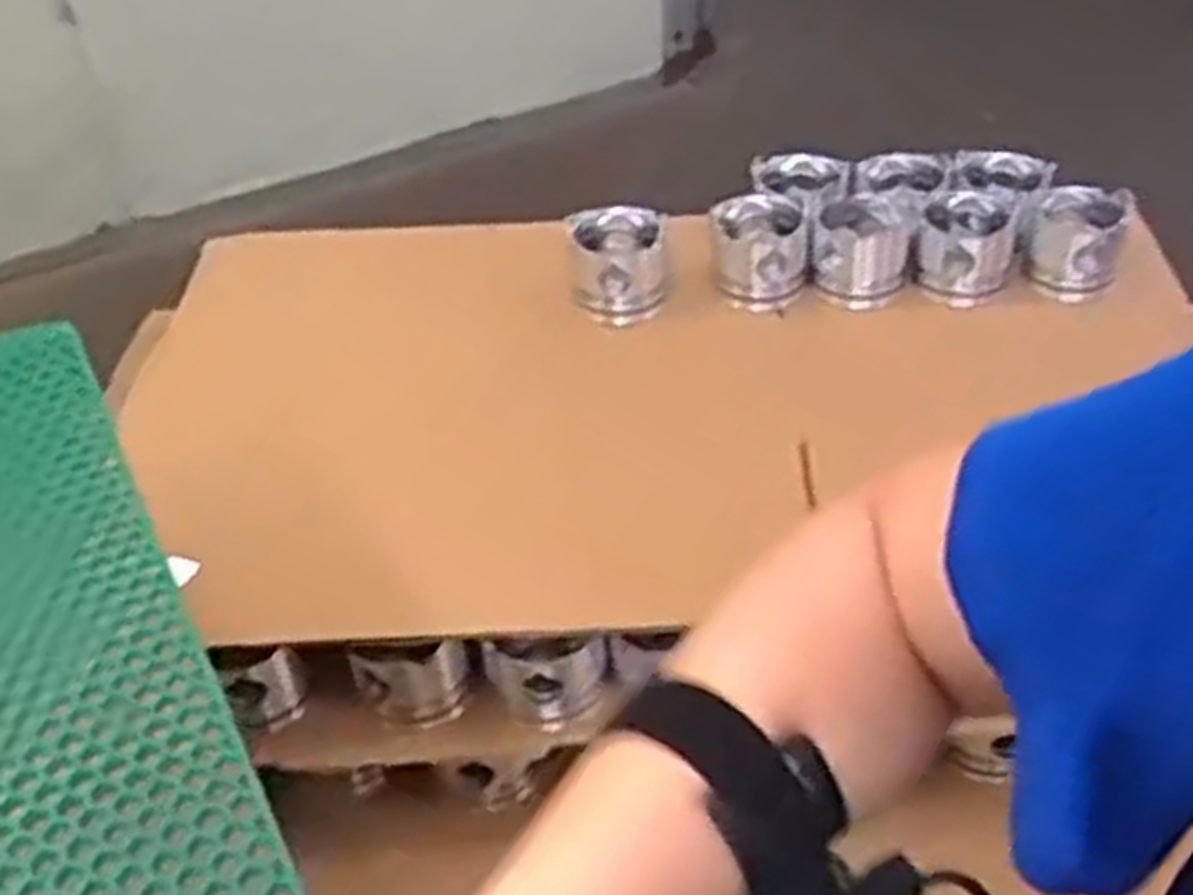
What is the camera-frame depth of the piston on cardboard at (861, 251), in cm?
135.6
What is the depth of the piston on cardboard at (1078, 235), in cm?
134.6
